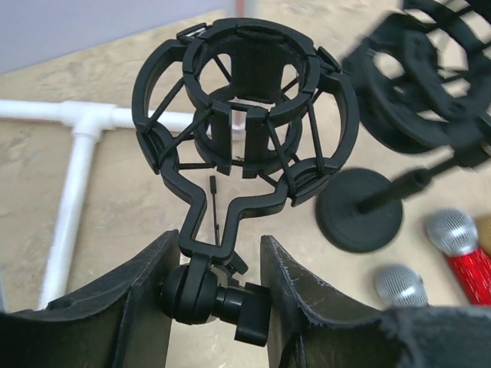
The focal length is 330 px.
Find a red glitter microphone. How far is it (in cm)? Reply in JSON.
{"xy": [453, 234], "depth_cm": 37.4}
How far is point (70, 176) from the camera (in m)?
0.401
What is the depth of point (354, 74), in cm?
19.0
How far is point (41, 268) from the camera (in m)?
0.399
